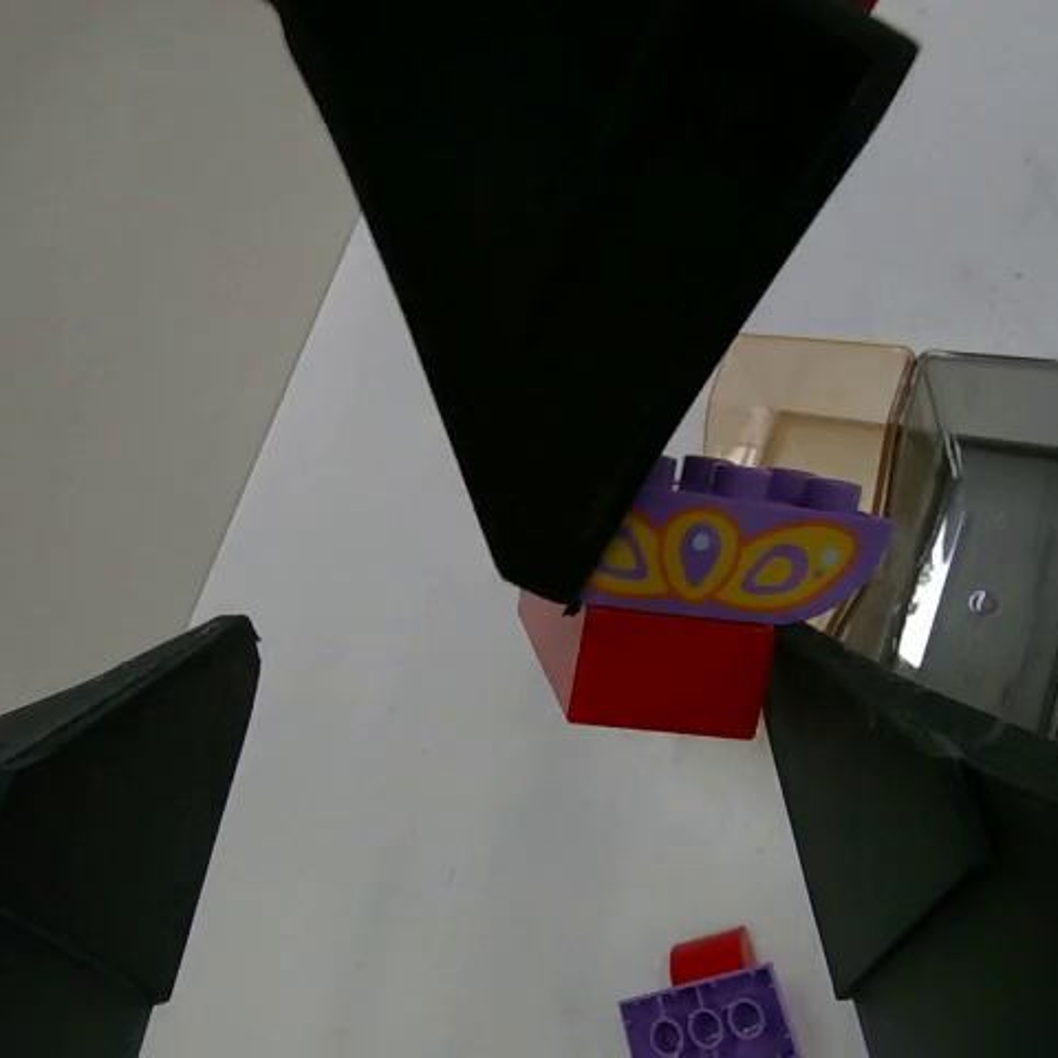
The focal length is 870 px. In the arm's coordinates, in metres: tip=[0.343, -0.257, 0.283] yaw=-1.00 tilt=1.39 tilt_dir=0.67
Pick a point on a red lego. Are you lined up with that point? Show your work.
Red lego: at (642, 671)
Spot straight below the gripper: (841, 827)
Gap right in the picture: about 0.026 m, ignoring height (the point only appears left of the landing spot because of the viewpoint)
Gap up in the picture: about -0.011 m, ignoring height (the point only appears above the landing spot because of the viewpoint)
Picture right, in the arm's axes = (cos(yaw), sin(yaw)) = (cos(-1.00), sin(-1.00)) = (0.540, -0.841)
Picture up, in the arm's axes = (-sin(yaw), cos(yaw)) = (0.841, 0.540)
Move = gap right * picture right + gap up * picture up = 0.026 * (0.540, -0.841) + (-0.011) * (0.841, 0.540) = (0.005, -0.028) m
Target = tip + move = (0.343, -0.257) + (0.005, -0.028) = (0.348, -0.285) m
Length of the move = sqrt(0.005^2 + (-0.028)^2) = 0.028 m
Lined up (within 0.02 m)? 0.028 >= 0.02, so no
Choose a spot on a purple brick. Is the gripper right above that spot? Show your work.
Purple brick: at (750, 545)
Spot straight below the gripper: (841, 827)
Gap right in the picture: about 0.046 m, ignoring height (the point only appears left of the landing spot because of the viewpoint)
Gap up in the picture: about 0.004 m
Picture right, in the arm's axes = (cos(yaw), sin(yaw)) = (cos(-1.00), sin(-1.00)) = (0.540, -0.841)
Picture up, in the arm's axes = (-sin(yaw), cos(yaw)) = (0.841, 0.540)
Move = gap right * picture right + gap up * picture up = 0.046 * (0.540, -0.841) + 0.004 * (0.841, 0.540) = (0.028, -0.037) m
Target = tip + move = (0.343, -0.257) + (0.028, -0.037) = (0.371, -0.294) m
Length of the move = sqrt(0.028^2 + (-0.037)^2) = 0.046 m
Lined up (within 0.02 m)? 0.046 >= 0.02, so no
